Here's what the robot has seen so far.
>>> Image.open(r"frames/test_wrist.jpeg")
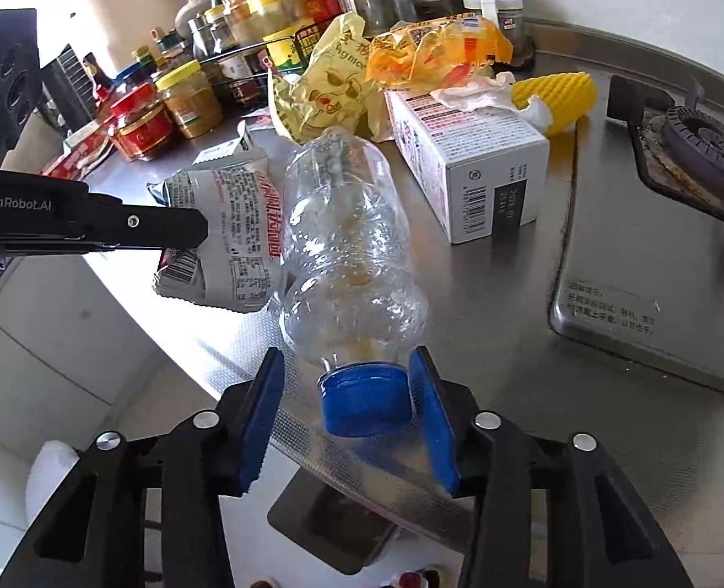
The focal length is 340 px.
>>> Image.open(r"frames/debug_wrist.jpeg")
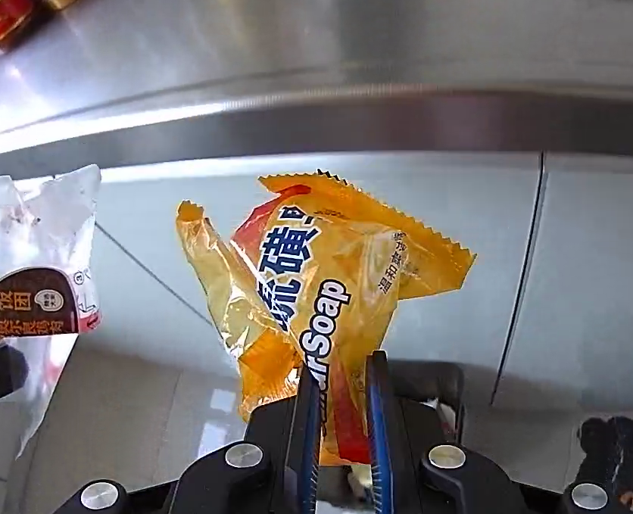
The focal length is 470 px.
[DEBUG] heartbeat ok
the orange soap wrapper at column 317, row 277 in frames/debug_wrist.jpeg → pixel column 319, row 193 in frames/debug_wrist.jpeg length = 3.1 centimetres.
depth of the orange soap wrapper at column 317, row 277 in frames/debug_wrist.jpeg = 11.6 centimetres.
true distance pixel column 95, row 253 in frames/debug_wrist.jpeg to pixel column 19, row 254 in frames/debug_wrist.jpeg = 36.1 centimetres.
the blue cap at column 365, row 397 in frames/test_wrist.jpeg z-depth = 10.2 centimetres.
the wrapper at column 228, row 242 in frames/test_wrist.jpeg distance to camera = 15.7 centimetres.
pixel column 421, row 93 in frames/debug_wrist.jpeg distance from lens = 17.7 centimetres.
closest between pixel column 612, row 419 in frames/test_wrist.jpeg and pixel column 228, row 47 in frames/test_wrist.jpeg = Pixel column 612, row 419 in frames/test_wrist.jpeg.
